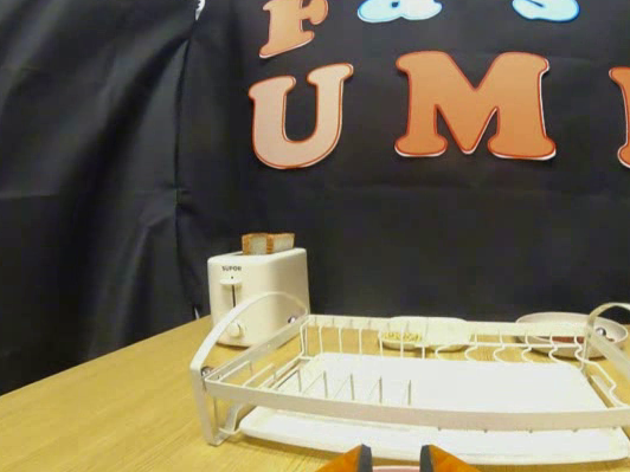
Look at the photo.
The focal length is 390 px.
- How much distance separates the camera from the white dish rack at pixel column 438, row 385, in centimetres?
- 38.0 cm.
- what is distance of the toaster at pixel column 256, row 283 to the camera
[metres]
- 0.564 m.
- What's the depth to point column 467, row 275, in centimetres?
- 76.2 cm.
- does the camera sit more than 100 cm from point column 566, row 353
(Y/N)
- N.
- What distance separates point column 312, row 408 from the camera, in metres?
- 0.255 m.
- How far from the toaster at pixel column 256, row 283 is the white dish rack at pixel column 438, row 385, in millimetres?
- 308 mm.
